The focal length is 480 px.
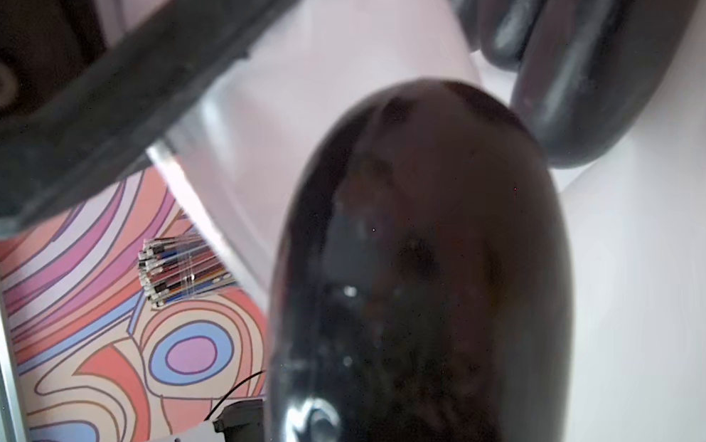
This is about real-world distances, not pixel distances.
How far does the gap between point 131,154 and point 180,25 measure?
0.078 ft

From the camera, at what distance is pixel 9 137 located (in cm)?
8.3

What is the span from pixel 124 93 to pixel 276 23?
2.5cm

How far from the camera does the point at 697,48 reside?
0.141m

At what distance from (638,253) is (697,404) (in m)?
0.054

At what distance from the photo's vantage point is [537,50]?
0.147 meters

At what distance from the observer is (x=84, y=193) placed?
0.295 ft

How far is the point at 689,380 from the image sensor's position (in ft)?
0.541

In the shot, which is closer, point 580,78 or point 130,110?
point 130,110

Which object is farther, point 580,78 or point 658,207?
point 658,207

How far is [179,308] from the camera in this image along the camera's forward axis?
0.772 metres

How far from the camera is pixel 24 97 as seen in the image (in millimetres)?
85

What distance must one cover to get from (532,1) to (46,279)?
737 millimetres

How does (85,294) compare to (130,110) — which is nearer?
(130,110)

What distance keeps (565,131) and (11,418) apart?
0.823 meters

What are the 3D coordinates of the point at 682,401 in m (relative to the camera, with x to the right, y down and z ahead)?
(0.125, 0.063, 0.169)

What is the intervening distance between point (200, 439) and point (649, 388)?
1.357 ft

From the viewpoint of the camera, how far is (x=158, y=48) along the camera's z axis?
0.248ft

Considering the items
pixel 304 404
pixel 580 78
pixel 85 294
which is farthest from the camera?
pixel 85 294

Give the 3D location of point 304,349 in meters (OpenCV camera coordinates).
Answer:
(-0.006, 0.015, 0.064)

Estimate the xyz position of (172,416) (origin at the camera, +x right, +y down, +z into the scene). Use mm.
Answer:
(-275, 283, 820)

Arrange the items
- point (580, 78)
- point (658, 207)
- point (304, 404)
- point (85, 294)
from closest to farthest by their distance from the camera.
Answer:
point (304, 404) < point (580, 78) < point (658, 207) < point (85, 294)

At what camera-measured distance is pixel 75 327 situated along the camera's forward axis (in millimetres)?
736
